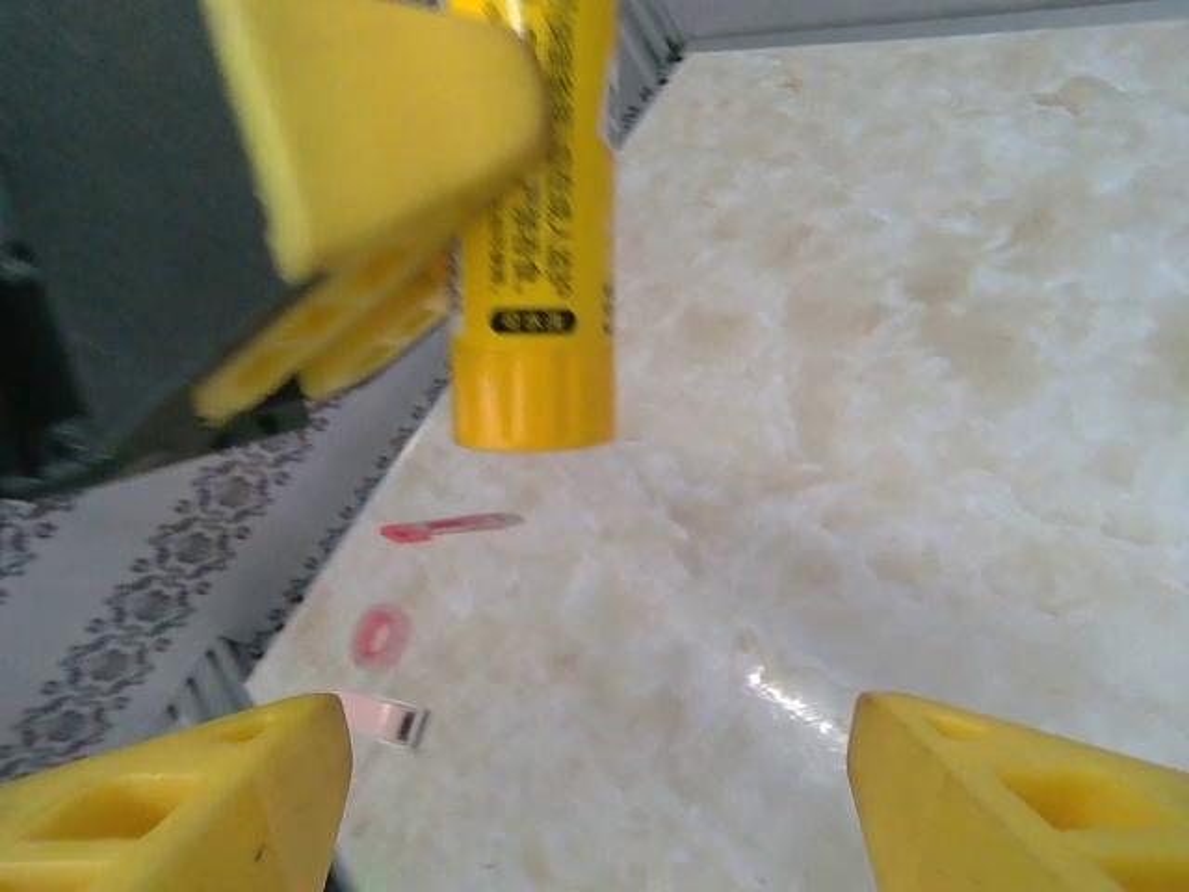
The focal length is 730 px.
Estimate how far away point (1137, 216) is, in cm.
38.0
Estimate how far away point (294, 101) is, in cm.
7.9
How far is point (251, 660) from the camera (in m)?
0.656
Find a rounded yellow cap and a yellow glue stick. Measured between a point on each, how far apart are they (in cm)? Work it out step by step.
Rounded yellow cap: at (543, 398), depth ~ 10.1 cm
Yellow glue stick: at (534, 283), depth ~ 9.8 cm
Offset across the image ~ 1.5 cm
Depth offset = 10.1 - 9.8 = 0.3 cm
Distance = sqrt(offset across the image**2 + depth offset**2) = sqrt(1.5**2 + 0.3**2) = 1.5 cm
